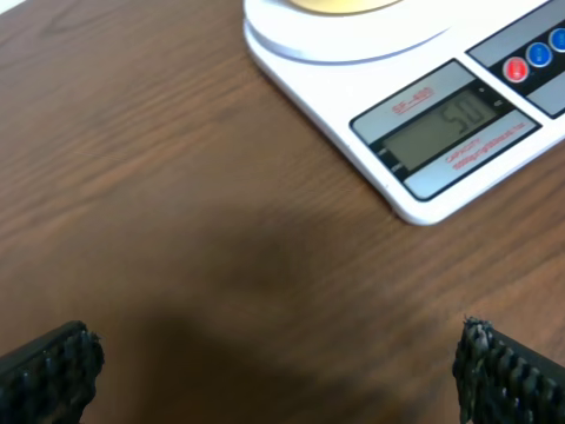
- Which is nearer to the camera, would you say: the spot at <139, 104> or the spot at <158, 378>?
1) the spot at <158, 378> 2) the spot at <139, 104>
- 1)
- Compute the depth of the spot at <404, 243> in camera coordinates.
1) 172 millimetres 2) 94 millimetres 3) 315 millimetres 4) 51 millimetres
- 1)
- Which of these two is further from the camera: the spot at <411, 240>, the spot at <268, 84>?
1) the spot at <411, 240> 2) the spot at <268, 84>
- 2)
